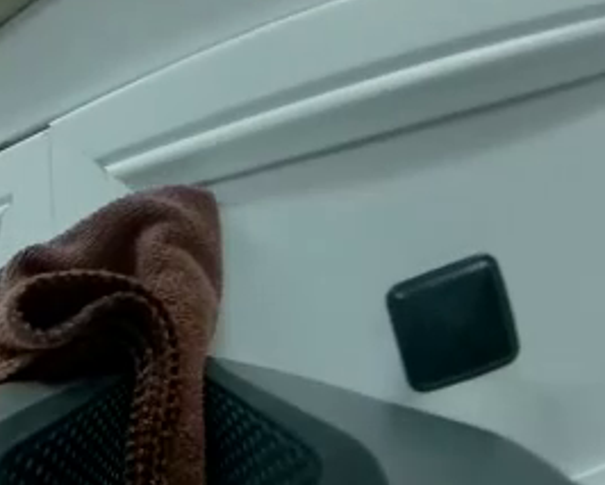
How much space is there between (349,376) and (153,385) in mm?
62

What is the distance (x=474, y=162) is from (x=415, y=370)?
6.4 centimetres

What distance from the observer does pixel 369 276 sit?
0.377 feet

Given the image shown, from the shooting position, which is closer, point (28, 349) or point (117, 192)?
point (28, 349)

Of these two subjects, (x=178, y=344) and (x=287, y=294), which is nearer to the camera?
(x=178, y=344)

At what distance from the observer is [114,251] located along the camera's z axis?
0.096m

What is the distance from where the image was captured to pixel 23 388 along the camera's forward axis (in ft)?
0.213

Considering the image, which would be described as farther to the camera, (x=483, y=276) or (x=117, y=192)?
(x=117, y=192)

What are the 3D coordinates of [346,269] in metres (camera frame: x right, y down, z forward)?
(0.014, 0.009, 0.116)

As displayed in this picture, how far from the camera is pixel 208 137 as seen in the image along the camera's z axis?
114 mm

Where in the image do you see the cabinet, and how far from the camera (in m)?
[431, 53], 0.104 m

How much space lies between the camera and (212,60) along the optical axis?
0.114m

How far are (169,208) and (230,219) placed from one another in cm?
2.4

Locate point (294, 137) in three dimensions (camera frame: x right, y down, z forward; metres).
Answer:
(-0.002, -0.035, 0.113)

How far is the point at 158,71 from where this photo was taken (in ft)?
0.384

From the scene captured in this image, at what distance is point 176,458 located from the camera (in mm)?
88

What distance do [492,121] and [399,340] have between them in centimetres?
7.3

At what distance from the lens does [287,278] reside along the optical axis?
0.118 m
